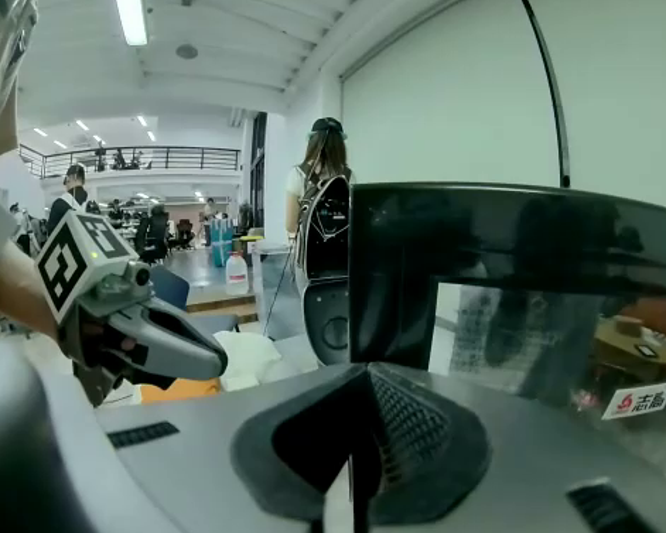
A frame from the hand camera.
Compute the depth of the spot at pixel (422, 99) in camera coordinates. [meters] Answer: About 1.046 meters.
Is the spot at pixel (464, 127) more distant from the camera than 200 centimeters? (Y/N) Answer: N.
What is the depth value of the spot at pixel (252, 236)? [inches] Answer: About 159.9 inches.
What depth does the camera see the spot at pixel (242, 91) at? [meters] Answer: About 2.259 meters.
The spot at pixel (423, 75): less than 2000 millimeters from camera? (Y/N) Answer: Y.
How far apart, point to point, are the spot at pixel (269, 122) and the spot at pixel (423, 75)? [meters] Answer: About 3.217 meters.
